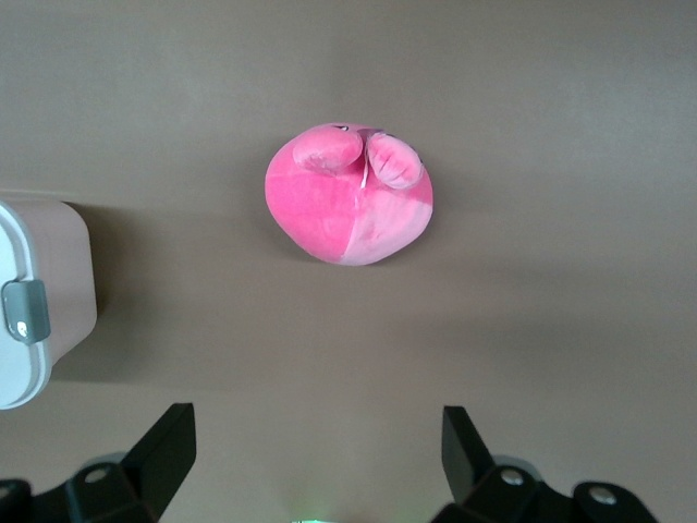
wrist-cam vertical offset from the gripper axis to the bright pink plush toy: 0.099 metres up
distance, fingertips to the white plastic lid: 0.423 metres
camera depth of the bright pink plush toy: 0.394 metres
